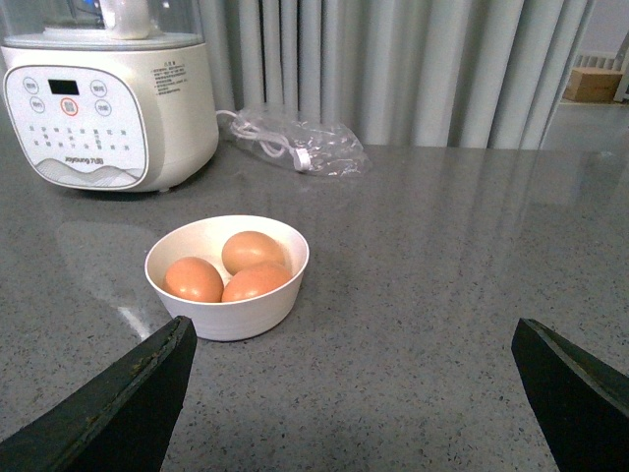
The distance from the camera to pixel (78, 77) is 388 millimetres.
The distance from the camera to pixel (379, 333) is 286 millimetres.
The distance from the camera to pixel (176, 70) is 433 millimetres.
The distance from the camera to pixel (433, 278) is 348 millimetres.
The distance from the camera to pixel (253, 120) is 648 millimetres.
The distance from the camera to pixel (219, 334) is 266 millimetres.
